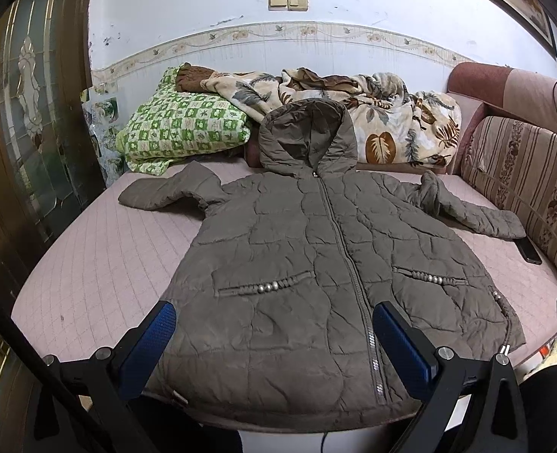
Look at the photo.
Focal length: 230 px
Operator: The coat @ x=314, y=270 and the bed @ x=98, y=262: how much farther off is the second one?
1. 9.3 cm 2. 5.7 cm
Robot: 2
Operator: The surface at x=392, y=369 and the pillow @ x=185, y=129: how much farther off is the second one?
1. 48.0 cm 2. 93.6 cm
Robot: 1
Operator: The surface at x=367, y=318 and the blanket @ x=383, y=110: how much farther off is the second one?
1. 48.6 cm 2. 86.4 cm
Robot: 1
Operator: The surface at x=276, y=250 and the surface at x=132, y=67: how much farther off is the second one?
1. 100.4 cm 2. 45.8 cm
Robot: 2
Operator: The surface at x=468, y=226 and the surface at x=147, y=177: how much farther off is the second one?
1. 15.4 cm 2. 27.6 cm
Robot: 2
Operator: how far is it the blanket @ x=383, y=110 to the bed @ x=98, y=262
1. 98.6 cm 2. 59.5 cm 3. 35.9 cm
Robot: 1
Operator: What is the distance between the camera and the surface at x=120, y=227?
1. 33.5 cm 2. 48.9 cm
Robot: 2
